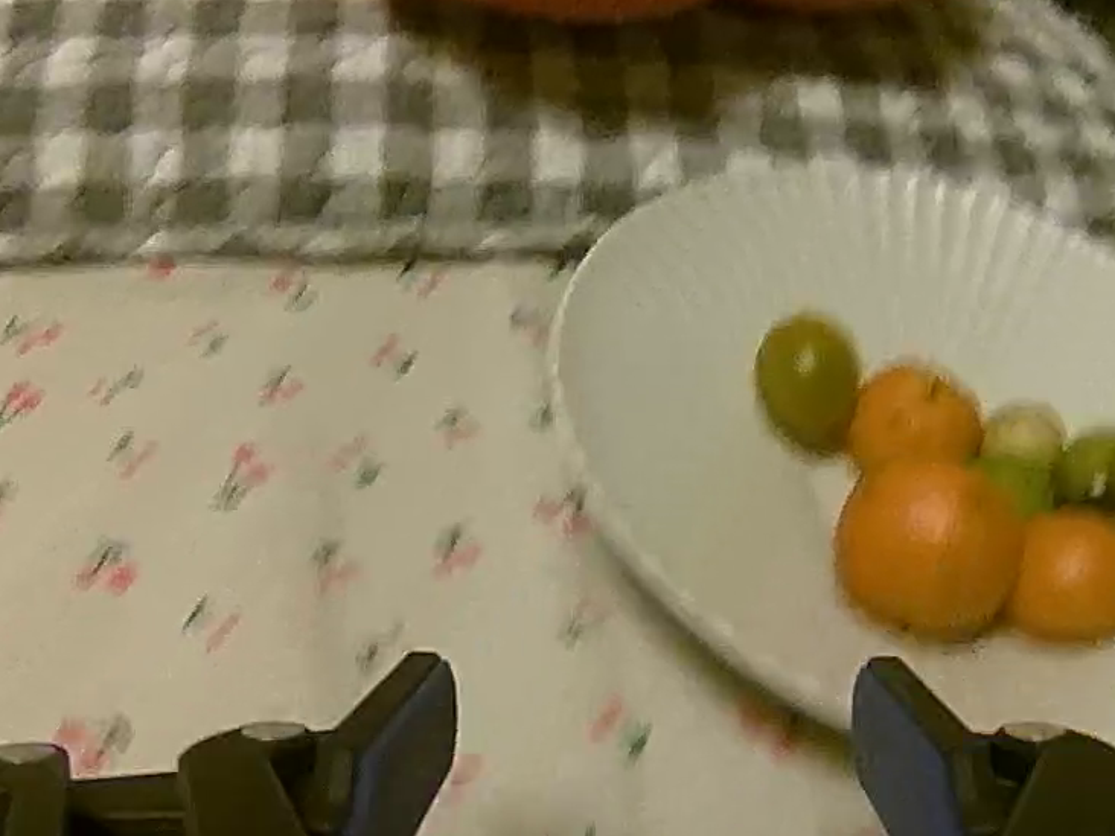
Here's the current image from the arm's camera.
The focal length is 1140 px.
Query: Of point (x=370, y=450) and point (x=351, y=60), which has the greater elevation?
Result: point (x=351, y=60)
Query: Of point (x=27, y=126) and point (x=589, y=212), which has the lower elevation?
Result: point (x=589, y=212)
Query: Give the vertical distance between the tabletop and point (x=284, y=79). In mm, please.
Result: 43
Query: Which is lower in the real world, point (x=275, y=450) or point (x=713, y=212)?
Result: point (x=275, y=450)
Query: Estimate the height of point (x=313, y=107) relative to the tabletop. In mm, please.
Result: 37
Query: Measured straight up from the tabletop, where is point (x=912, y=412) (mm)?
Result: 26
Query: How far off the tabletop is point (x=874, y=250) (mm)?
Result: 21
